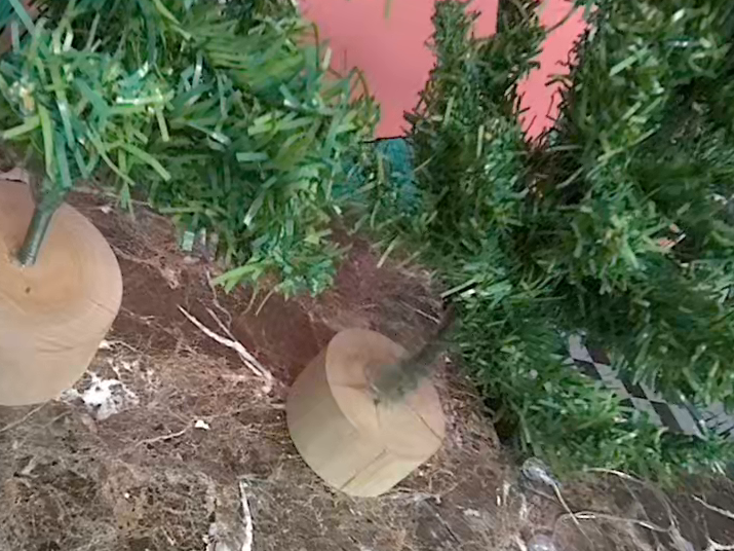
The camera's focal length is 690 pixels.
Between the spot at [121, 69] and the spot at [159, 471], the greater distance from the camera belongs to the spot at [159, 471].
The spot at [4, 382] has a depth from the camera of 31.6 cm.
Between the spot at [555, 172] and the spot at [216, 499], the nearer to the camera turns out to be the spot at [555, 172].
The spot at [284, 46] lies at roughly 22.6 cm from the camera.
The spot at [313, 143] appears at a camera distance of 21.4 cm.
